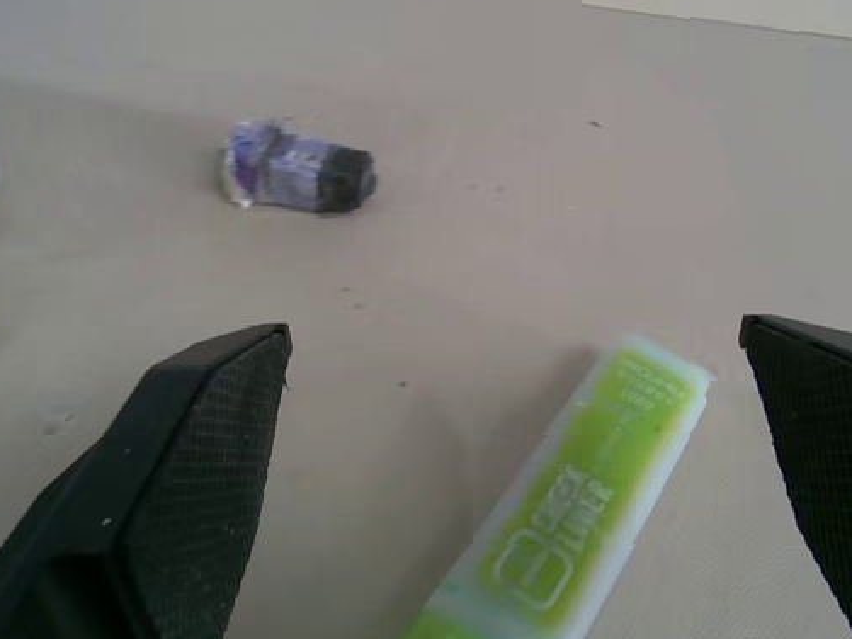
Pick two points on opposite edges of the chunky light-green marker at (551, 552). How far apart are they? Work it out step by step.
Physical size: about 2.4 cm
Edge pixels: (493, 512), (609, 592)
Apparent size = sqrt((609 - 493)^2 + (592 - 512)^2) = 141 px
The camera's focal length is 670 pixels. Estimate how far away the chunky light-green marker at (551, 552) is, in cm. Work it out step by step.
Depth = focal length * physical size / apparent size = 670 * 2.4 / 141 = 11.4 cm
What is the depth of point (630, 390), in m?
0.142
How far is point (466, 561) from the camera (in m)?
0.117
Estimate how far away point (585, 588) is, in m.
0.114
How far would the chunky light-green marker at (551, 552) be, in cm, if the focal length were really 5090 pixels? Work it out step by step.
Depth = focal length * physical size / apparent size = 5090 * 2.4 / 141 = 86.6 cm
